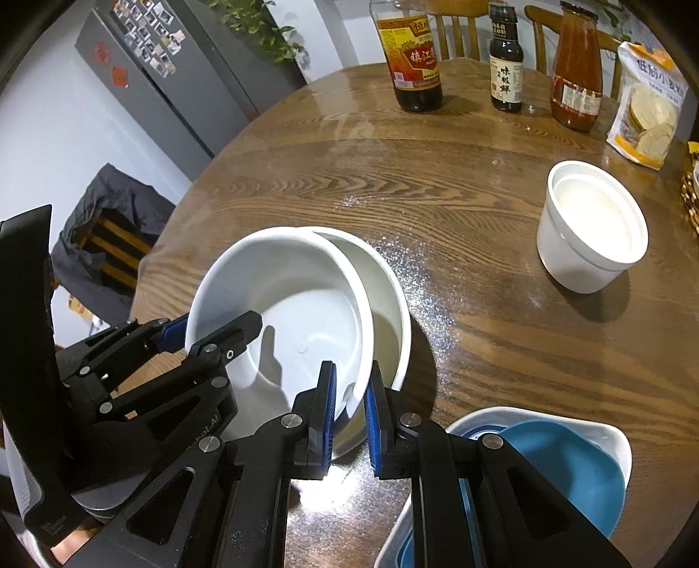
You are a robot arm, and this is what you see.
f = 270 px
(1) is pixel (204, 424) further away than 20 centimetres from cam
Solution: No
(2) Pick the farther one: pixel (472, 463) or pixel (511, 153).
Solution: Pixel (511, 153) is further away.
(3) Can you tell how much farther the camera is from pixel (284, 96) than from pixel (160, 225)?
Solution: 28.5 centimetres farther.
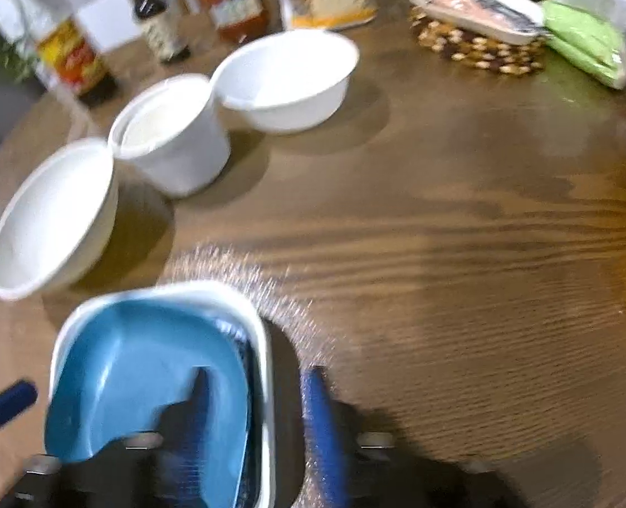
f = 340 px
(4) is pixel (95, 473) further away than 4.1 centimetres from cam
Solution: Yes
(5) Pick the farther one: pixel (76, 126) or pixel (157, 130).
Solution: Pixel (76, 126) is further away.
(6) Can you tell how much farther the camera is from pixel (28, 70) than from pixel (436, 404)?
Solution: 71.7 centimetres farther.
